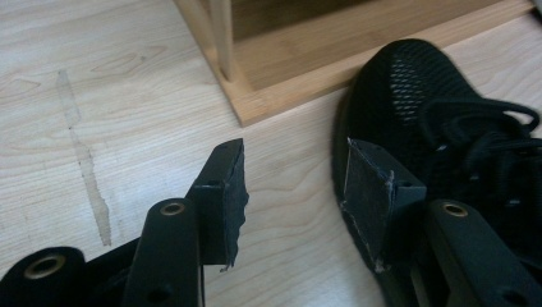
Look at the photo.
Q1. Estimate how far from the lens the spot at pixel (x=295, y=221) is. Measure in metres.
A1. 0.184 m

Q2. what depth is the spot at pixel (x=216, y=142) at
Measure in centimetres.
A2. 20.4 cm

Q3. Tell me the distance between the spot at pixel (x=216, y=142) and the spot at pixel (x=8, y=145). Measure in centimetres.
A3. 14.3 cm

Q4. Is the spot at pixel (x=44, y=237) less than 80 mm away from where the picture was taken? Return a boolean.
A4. False

